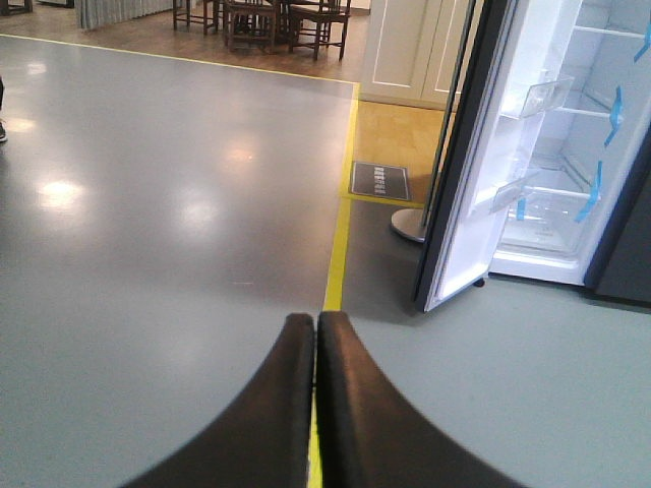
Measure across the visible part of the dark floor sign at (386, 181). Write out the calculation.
Actual size ≈ 27.6 cm
Edge pixels: (352, 177), (407, 184)
Size in the image = √((407 − 352)² + (184 − 177)²) = 55 px
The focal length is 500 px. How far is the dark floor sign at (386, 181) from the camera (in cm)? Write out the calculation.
Depth = focal length × actual size / size in the image = 500 × 27.6 / 55 = 250.9 cm
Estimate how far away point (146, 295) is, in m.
1.57
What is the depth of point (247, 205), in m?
2.17
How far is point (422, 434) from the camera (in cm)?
7.2
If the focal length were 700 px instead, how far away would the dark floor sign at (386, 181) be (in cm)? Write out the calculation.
Depth = focal length × actual size / size in the image = 700 × 27.6 / 55 = 351.3 cm
